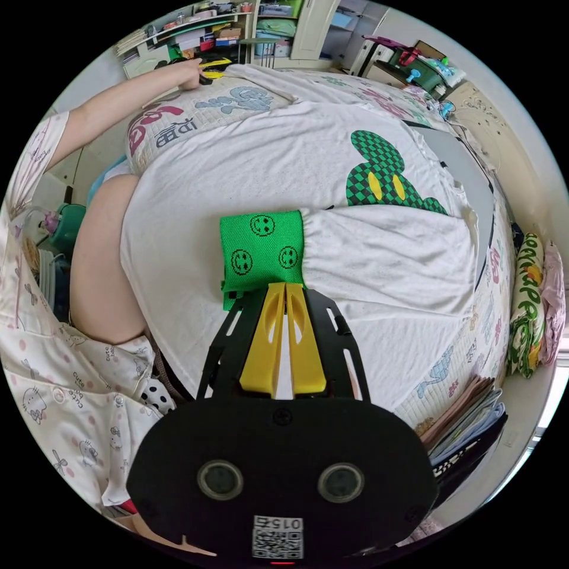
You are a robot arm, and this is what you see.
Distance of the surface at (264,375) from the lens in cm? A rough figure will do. 6
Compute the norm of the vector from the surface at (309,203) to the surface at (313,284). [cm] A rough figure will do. 13
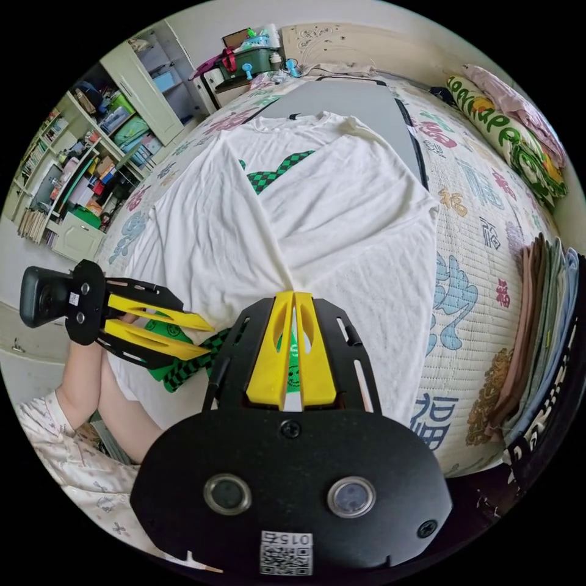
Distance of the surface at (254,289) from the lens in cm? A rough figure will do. 23
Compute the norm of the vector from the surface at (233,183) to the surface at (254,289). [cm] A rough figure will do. 25
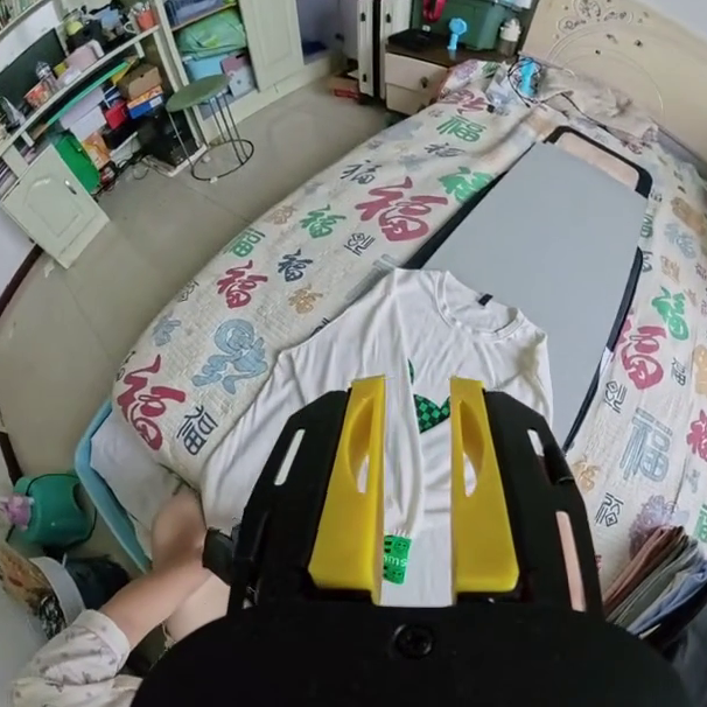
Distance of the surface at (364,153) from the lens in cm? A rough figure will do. 111
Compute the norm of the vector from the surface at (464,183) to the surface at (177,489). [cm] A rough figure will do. 123
